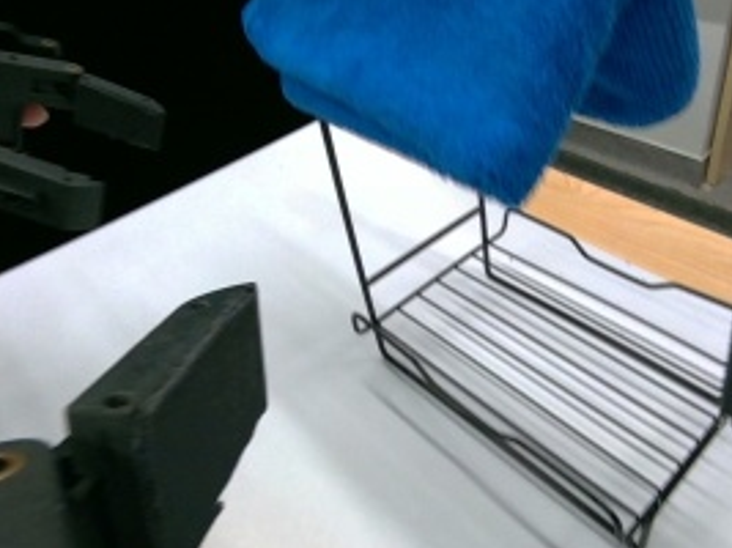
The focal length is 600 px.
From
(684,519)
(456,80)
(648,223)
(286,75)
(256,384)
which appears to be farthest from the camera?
(648,223)

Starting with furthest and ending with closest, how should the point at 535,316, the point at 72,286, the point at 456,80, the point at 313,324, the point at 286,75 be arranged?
the point at 72,286 → the point at 313,324 → the point at 535,316 → the point at 286,75 → the point at 456,80

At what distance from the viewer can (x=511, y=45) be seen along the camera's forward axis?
14.1cm

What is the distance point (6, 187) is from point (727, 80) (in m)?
1.434

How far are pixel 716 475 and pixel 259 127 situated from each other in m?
1.621

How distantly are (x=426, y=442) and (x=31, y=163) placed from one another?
23.9 centimetres

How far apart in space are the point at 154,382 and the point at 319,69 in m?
0.159

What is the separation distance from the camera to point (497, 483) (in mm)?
317

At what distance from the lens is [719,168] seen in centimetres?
137.6

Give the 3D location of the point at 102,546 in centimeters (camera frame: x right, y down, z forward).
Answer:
(-2.9, 3.1, 7.1)

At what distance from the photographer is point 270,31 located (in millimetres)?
233

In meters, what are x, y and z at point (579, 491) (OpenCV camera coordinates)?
(0.113, 0.116, 0.303)

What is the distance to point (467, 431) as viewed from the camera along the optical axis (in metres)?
0.346

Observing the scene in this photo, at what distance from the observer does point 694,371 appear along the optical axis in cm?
34.2

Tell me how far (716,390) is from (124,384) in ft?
1.153

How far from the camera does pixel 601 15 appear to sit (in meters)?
0.131

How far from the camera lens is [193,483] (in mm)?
76

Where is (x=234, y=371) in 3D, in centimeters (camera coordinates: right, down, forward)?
(-1.8, 1.4, 8.7)

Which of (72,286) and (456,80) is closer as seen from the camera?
(456,80)

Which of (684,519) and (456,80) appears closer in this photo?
(456,80)

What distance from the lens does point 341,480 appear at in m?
0.339

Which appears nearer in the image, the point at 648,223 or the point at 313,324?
the point at 313,324

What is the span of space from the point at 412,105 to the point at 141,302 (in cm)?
38.6
